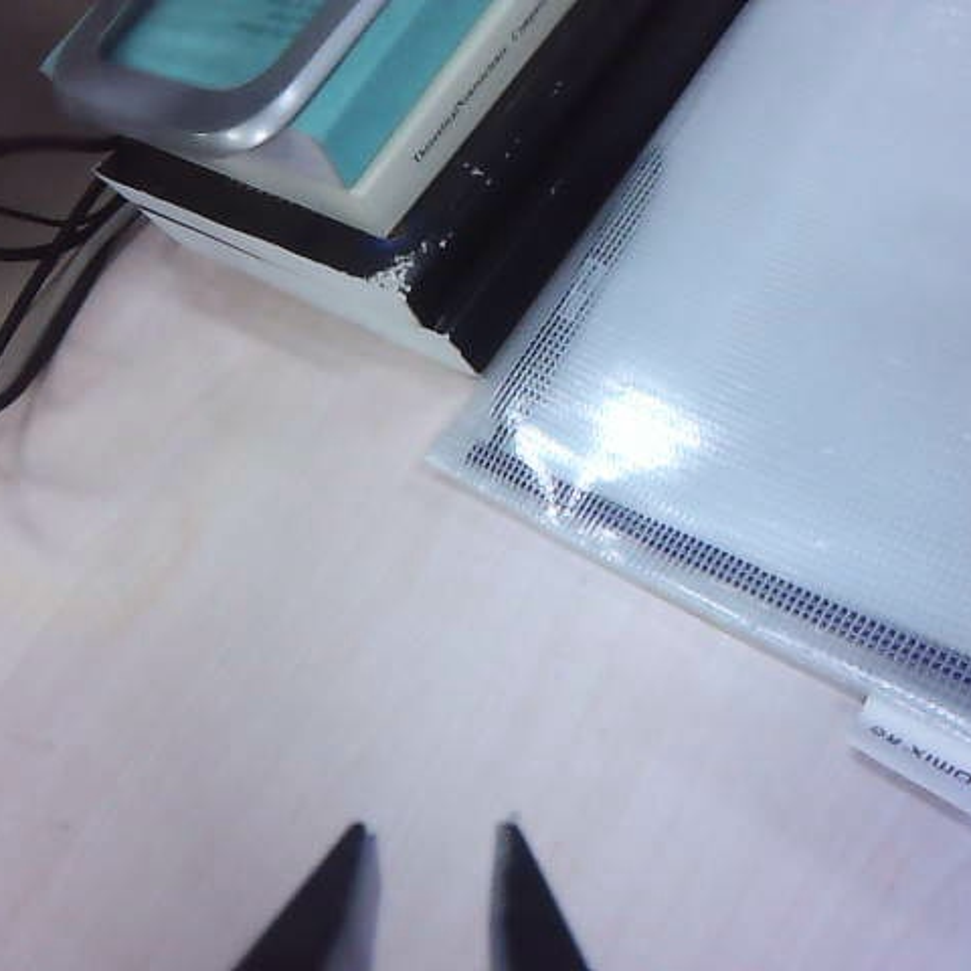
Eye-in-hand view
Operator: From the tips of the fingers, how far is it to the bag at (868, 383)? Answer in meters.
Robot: about 0.245m
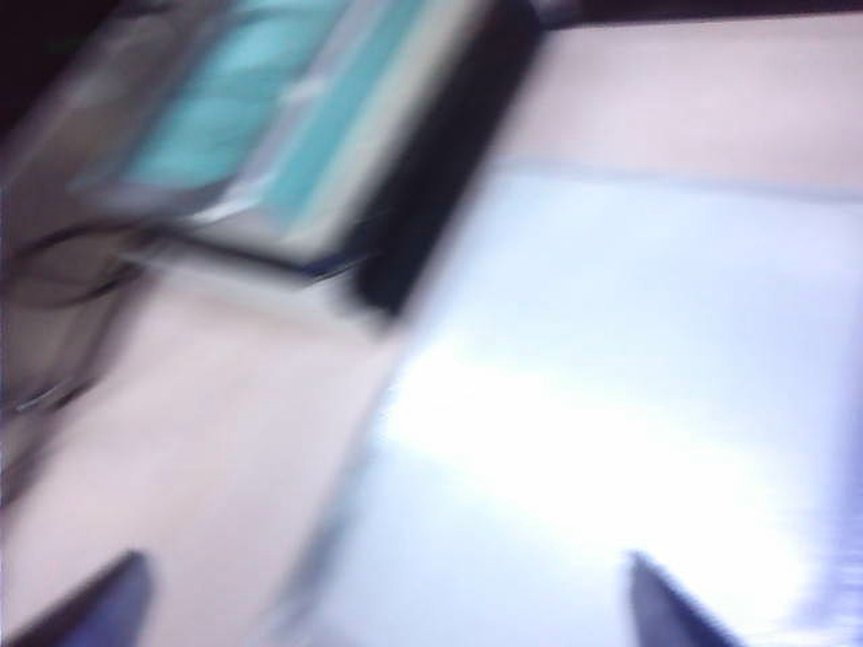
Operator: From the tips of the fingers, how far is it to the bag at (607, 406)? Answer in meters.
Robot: about 0.218m
